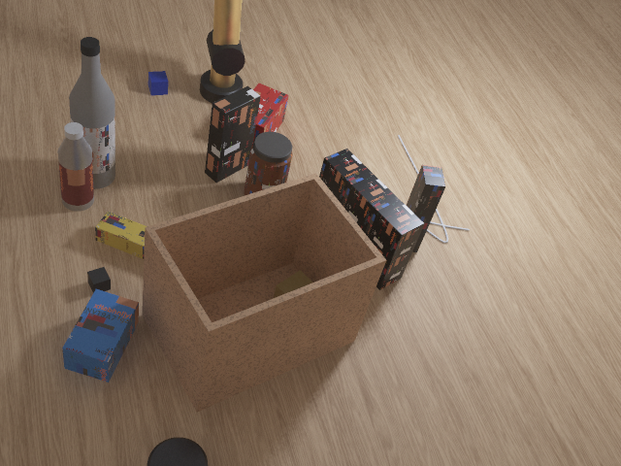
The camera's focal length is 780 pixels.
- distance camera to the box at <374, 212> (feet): 4.4
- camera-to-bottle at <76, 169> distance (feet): 4.4
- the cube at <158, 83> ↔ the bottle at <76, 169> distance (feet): 1.2
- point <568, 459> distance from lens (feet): 4.1
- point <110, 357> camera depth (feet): 3.8
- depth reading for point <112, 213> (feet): 4.5
